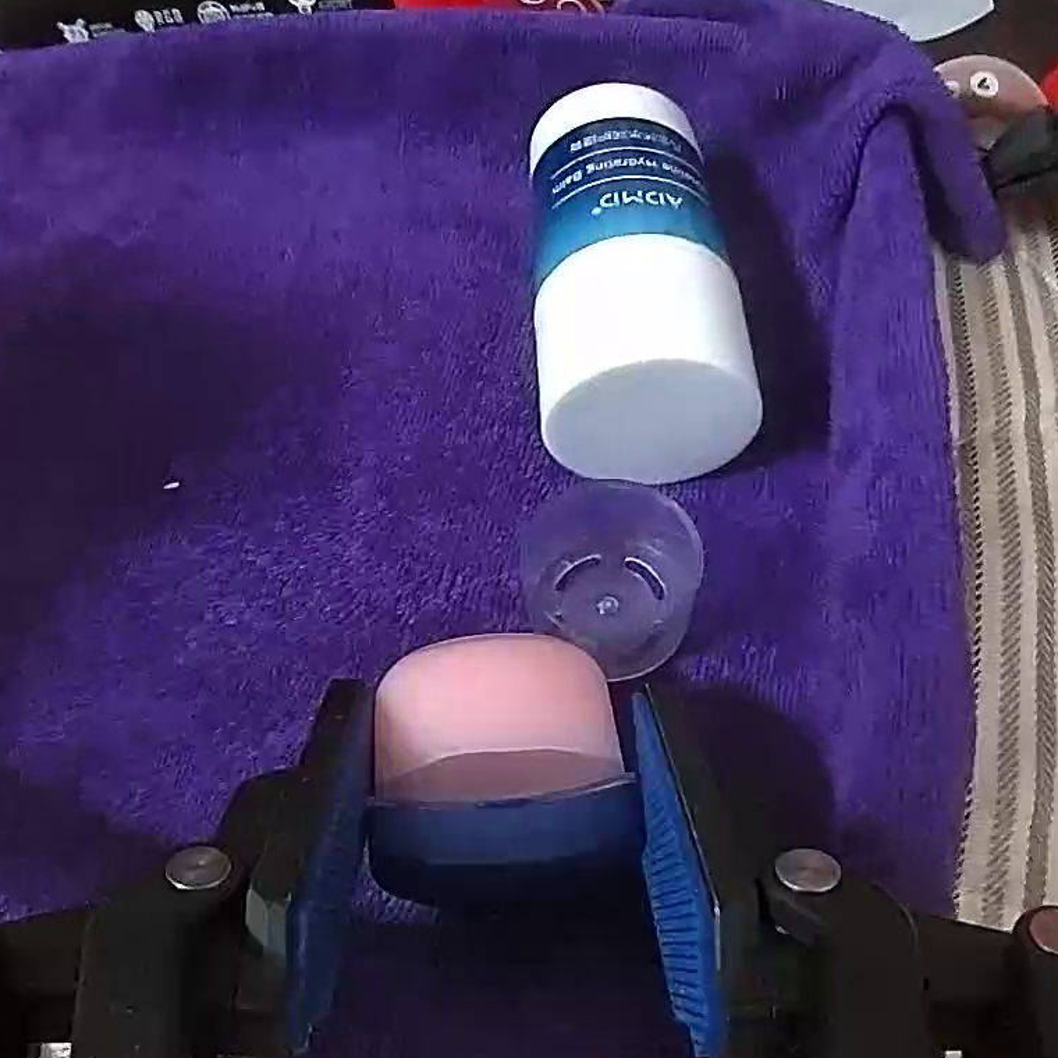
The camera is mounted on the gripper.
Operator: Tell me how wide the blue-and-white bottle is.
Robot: Best guess: 0.034 m.
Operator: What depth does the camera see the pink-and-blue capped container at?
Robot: The camera is 0.109 m from the pink-and-blue capped container.
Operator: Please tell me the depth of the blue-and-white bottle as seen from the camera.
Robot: Its depth is about 0.129 m.
